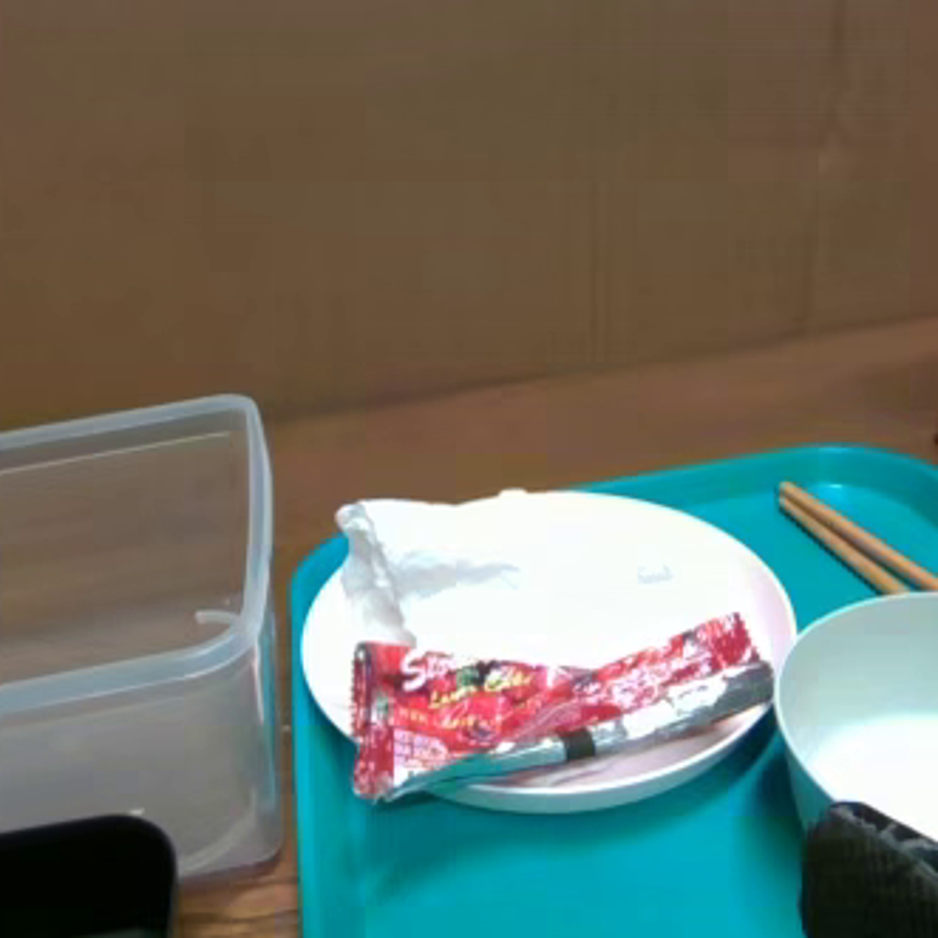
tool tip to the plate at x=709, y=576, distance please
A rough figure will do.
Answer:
12in
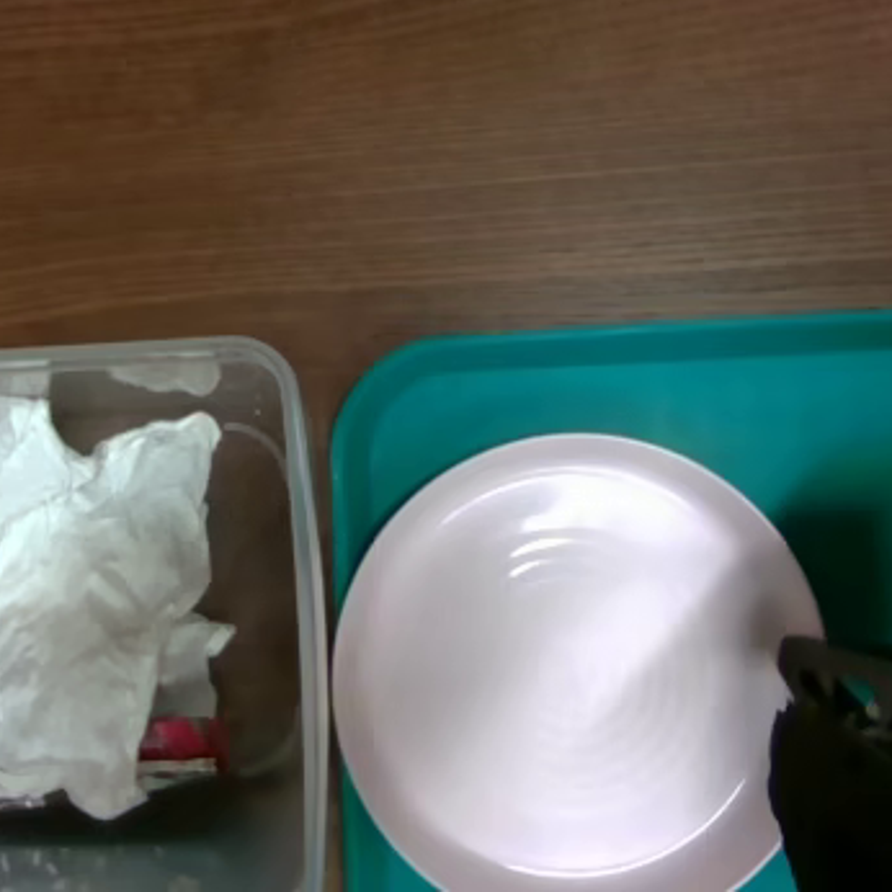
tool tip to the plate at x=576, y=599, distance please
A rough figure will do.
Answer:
10in
